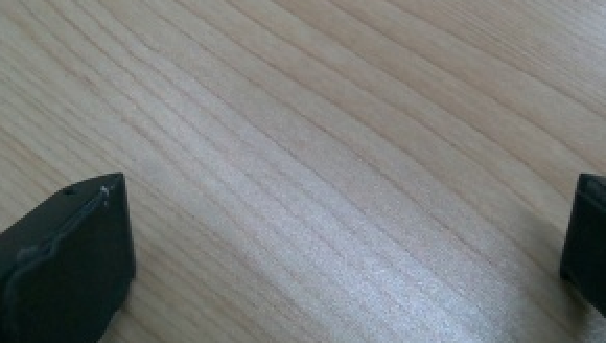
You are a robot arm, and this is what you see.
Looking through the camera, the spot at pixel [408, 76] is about 0.121 meters away.
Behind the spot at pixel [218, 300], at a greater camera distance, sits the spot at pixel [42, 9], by 0.037 meters.
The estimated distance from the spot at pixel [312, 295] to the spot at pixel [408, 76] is 0.063 meters.
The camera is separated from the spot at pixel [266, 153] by 0.111 meters.
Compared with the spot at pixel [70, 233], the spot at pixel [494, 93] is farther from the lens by 0.053 meters.
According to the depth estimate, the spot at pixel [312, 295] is 0.096 meters from the camera.
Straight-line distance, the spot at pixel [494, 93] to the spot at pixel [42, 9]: 0.130 meters.
